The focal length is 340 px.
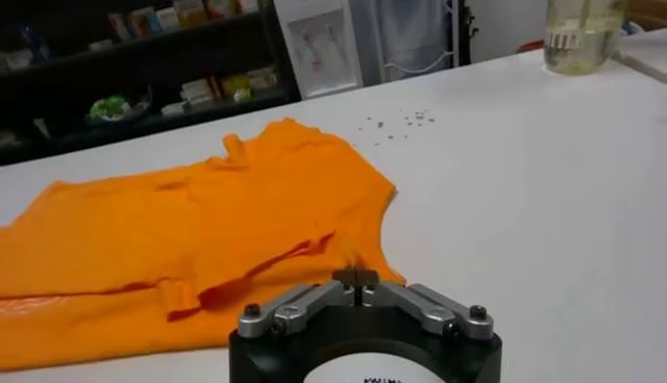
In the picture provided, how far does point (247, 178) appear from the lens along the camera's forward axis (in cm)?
44.5

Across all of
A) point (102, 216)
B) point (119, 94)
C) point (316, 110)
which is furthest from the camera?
point (119, 94)

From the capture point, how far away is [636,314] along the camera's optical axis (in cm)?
21.1

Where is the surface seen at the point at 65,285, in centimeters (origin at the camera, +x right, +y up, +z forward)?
(-28.6, -9.8, 35.5)

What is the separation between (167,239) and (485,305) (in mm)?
328

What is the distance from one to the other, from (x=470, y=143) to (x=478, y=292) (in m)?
0.208

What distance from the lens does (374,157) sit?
42.1 centimetres

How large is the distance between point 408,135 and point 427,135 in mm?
25

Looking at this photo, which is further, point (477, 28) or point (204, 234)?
point (477, 28)

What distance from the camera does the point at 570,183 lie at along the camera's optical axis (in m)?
0.310

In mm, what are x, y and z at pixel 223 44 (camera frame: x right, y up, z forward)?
(-606, 791, 1805)

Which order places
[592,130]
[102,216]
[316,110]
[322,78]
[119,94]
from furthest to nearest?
[119,94]
[322,78]
[316,110]
[102,216]
[592,130]

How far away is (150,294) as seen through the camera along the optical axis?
318mm

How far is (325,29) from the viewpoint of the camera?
1.443 metres

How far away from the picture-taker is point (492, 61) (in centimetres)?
56.7

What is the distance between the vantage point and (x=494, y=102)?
0.461 meters

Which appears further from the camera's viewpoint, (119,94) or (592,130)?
(119,94)

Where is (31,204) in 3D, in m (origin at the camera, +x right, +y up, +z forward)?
(-0.478, -0.018, 0.529)

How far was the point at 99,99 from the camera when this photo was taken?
1989 mm

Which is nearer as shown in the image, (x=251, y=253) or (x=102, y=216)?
(x=251, y=253)

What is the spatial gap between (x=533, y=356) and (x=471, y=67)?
0.492m

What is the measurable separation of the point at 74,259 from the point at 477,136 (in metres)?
0.492

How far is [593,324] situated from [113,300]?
392 mm
